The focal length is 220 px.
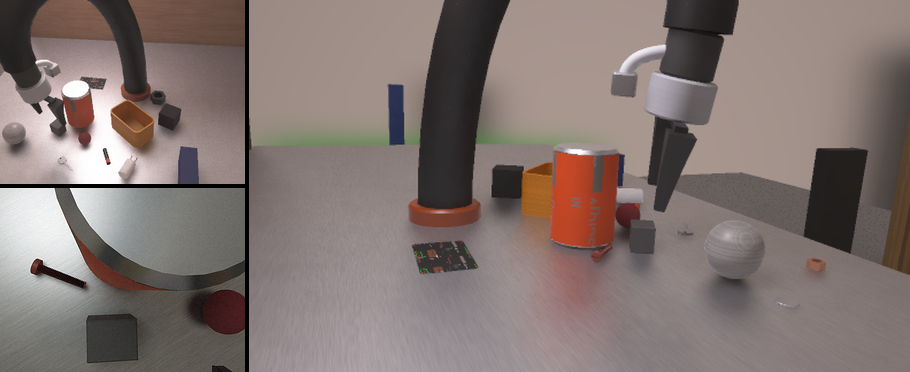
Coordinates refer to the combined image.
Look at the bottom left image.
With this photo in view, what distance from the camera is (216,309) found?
148 mm

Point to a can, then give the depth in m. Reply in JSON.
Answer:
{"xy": [158, 235], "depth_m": 0.059}

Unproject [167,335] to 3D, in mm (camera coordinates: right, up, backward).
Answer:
(35, -43, -170)

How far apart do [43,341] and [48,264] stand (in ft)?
0.18

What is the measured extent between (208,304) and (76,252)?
0.10 m

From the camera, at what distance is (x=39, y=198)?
0.16m

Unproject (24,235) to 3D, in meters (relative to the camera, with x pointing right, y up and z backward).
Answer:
(-0.072, 0.032, -0.161)

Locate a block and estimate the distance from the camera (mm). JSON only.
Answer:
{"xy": [112, 338], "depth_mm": 136}

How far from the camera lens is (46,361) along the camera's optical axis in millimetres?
159

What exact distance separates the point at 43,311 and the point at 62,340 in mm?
25

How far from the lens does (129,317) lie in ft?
0.47

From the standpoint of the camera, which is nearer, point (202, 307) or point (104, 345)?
point (104, 345)

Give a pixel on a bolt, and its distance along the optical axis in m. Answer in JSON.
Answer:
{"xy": [54, 274], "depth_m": 0.154}

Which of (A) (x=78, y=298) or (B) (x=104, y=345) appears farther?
(A) (x=78, y=298)

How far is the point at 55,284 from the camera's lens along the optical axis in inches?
6.38

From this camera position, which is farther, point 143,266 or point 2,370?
point 2,370

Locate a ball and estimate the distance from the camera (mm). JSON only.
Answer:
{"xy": [225, 311], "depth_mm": 145}

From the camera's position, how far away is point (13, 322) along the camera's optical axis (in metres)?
0.16

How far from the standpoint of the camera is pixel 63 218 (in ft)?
0.54

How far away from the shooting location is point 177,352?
0.559 feet

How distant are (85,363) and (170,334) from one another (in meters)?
0.07
